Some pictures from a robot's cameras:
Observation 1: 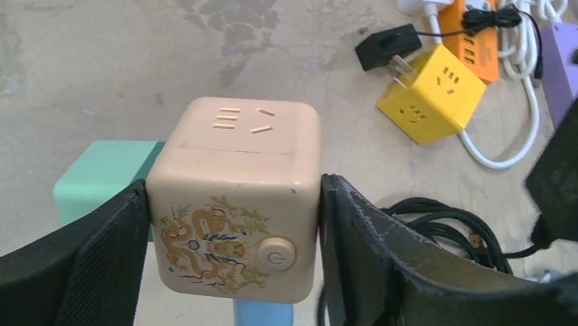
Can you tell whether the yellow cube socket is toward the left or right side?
right

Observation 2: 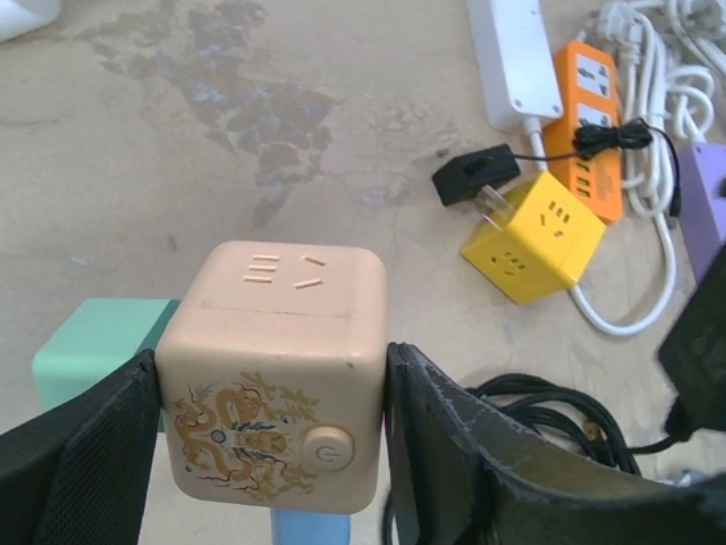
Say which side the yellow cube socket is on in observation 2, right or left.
right

